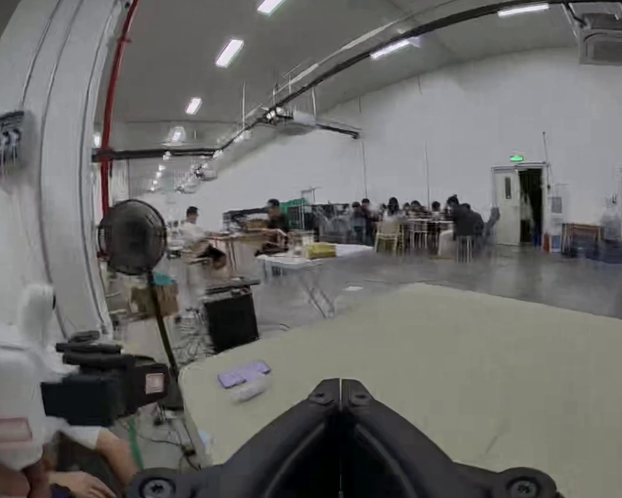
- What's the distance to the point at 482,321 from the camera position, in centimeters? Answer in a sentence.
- In this image, the depth of the point at 482,321 is roughly 94.7 cm.
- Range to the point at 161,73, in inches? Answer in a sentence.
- In camera coordinates, the point at 161,73 has a depth of 221.0 in.
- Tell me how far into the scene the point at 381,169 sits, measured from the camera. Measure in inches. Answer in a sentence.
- The z-distance from the camera to the point at 381,169 is 328.9 in.
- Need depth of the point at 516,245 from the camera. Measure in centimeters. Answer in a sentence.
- The range from the camera to the point at 516,245 is 536.5 cm.
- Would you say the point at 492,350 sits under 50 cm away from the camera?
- no
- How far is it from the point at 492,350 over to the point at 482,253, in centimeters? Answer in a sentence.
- The estimated distance from the point at 482,253 to the point at 492,350 is 513.0 cm.
